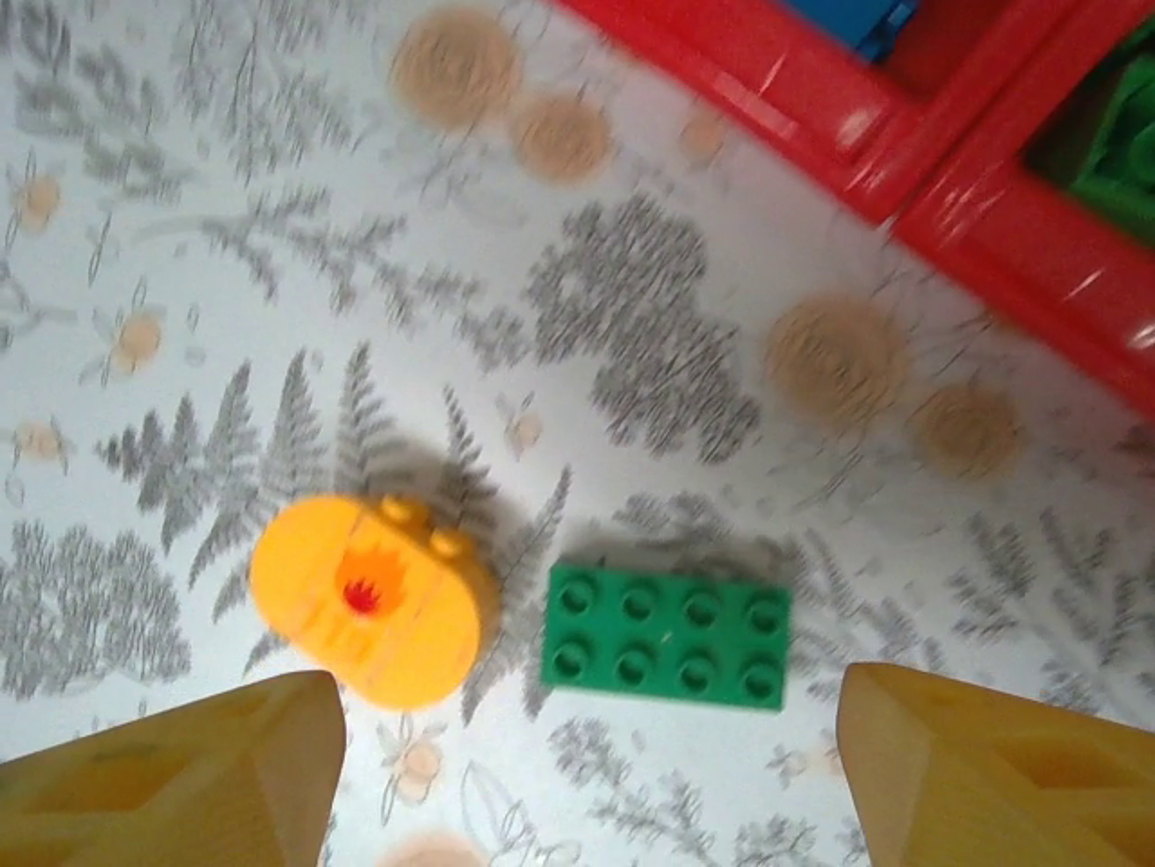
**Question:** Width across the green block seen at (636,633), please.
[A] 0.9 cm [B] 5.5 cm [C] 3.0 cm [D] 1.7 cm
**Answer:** C

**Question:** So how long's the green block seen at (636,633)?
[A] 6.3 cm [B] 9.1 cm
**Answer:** A

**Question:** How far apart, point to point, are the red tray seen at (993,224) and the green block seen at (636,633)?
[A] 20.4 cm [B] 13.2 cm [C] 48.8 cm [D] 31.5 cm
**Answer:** B

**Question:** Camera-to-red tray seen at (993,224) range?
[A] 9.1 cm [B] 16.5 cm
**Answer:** B

